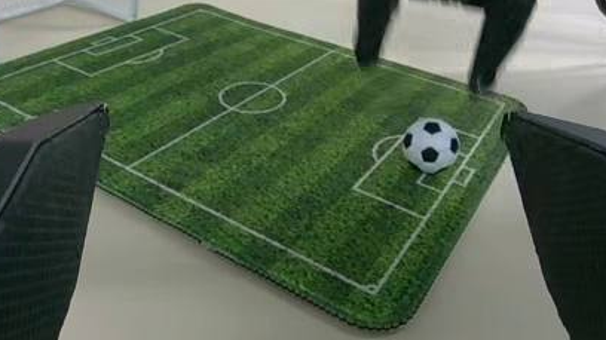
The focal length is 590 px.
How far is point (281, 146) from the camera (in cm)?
24.7
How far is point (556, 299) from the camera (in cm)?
8.4
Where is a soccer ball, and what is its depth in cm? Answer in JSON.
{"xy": [432, 143], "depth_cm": 23.3}
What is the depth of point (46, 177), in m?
0.074
